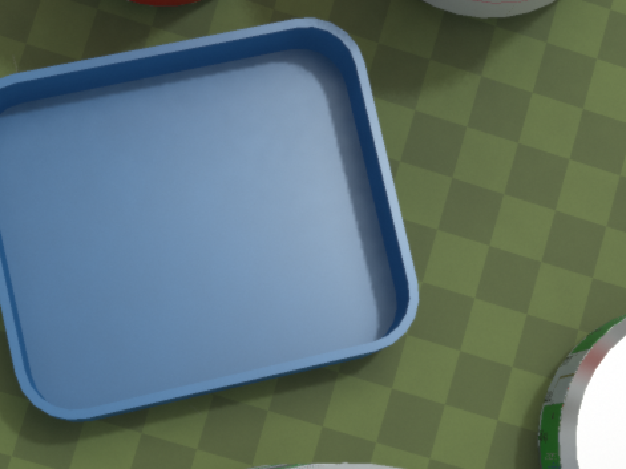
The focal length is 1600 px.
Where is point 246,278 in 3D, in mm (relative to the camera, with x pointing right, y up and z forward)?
(-20, -13, 482)

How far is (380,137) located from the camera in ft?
1.53

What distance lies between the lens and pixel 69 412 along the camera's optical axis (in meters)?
0.45

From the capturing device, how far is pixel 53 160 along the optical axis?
0.48 m

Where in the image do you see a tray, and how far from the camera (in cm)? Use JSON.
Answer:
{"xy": [190, 218], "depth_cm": 48.3}

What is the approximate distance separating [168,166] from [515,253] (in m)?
0.11

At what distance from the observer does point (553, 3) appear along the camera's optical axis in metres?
0.51

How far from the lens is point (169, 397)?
0.45 meters

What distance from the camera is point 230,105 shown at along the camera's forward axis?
489mm

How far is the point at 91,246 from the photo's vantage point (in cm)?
47.9

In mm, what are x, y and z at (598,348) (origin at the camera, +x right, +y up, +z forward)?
(83, -33, 459)

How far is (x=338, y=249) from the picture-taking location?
0.49 meters

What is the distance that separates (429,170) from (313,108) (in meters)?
0.04

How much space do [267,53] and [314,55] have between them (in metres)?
0.01
